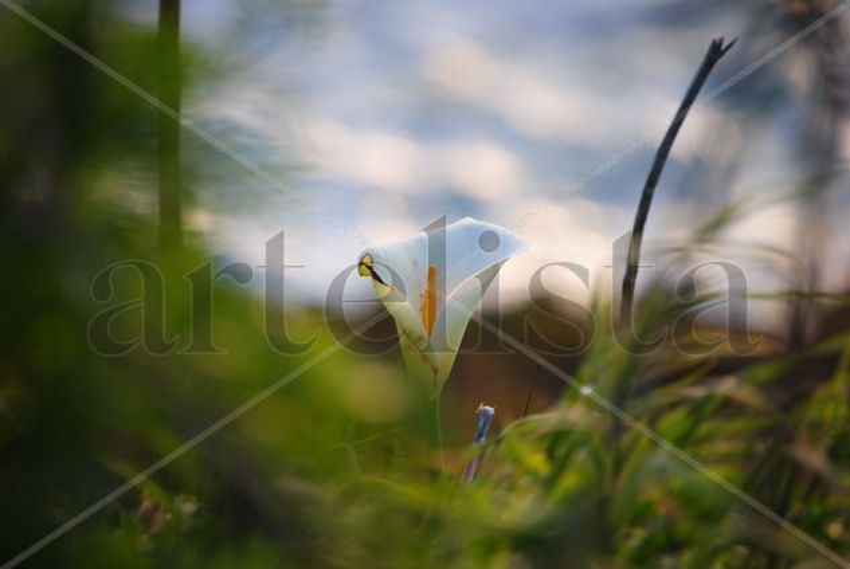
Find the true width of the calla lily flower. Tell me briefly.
Somewhere near 10.6 cm.

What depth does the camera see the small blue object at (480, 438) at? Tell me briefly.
Approximately 86.2 cm.

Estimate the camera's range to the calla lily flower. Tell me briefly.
About 103.5 cm.

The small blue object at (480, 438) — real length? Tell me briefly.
It's about 5.7 cm long.

